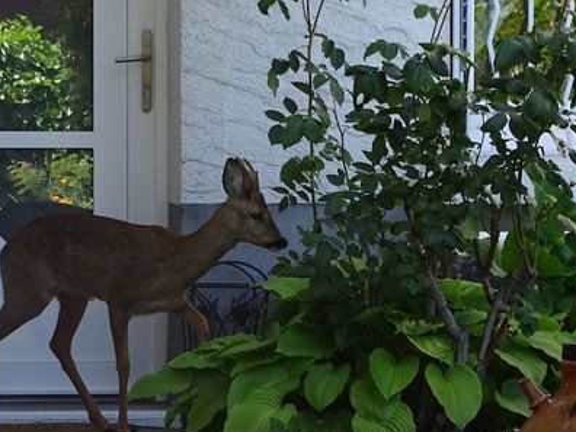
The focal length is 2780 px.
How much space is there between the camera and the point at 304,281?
34.4ft

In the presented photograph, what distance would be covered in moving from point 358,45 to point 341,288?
2.83 m

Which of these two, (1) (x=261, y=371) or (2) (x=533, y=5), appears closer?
(1) (x=261, y=371)

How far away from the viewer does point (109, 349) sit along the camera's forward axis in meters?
13.0

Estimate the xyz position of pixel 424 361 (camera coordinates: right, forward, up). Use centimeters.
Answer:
(48, 988, -52)

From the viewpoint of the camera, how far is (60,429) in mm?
12111

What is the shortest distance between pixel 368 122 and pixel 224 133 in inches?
112

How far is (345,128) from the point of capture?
40.5 ft

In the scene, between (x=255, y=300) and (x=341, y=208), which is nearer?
(x=341, y=208)

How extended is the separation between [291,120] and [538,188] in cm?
148

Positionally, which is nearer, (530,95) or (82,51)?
(530,95)

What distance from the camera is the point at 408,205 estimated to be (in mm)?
9699

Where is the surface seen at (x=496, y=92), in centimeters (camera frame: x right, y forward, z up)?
(71, 953, 42)

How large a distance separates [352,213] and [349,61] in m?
2.96

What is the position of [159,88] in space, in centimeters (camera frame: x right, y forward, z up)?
(-60, 1297, 60)

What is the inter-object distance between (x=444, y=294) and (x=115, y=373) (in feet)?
10.0

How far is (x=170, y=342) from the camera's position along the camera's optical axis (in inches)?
502

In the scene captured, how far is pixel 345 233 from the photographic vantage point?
9.72 metres

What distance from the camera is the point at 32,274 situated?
11645 millimetres

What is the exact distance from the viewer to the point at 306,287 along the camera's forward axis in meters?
10.4

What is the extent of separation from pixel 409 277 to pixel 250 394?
0.72 meters
